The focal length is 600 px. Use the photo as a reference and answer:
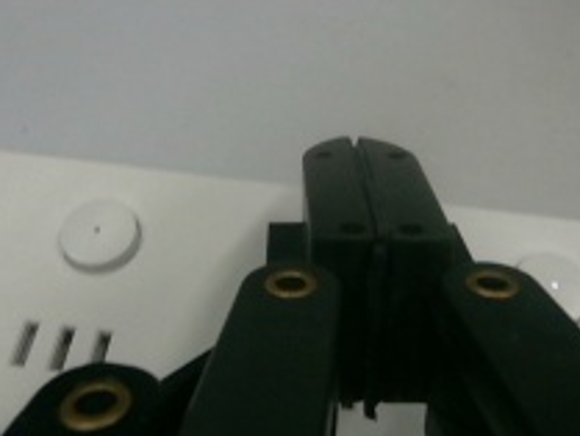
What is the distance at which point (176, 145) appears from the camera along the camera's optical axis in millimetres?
166

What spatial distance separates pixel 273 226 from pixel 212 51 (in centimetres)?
10.7

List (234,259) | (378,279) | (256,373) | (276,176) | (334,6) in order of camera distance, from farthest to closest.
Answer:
(334,6)
(276,176)
(234,259)
(378,279)
(256,373)

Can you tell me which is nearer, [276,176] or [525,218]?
[525,218]

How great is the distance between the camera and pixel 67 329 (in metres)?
0.106

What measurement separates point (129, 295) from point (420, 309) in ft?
0.179

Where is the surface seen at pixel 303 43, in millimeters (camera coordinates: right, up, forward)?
(5, 55, 189)

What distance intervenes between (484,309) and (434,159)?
10.1 centimetres

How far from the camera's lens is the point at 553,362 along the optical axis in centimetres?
6.0

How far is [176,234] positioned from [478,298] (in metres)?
0.063

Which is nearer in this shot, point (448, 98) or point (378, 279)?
point (378, 279)

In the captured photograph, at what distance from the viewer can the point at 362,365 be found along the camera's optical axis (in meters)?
0.084

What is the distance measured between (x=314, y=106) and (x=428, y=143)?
0.112 ft

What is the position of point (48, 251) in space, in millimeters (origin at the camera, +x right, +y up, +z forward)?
(-45, -6, 114)

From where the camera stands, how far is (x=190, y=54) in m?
0.185

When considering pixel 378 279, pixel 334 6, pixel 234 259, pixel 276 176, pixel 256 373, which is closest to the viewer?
pixel 256 373

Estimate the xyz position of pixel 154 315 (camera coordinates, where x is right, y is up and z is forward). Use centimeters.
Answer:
(-2.4, -1.7, 10.7)

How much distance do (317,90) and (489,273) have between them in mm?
113

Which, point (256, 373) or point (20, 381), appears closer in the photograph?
point (256, 373)

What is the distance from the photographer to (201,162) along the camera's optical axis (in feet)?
0.534

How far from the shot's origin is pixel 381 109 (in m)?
0.174

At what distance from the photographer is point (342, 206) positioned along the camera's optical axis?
88 millimetres

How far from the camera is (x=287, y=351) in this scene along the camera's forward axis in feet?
0.210
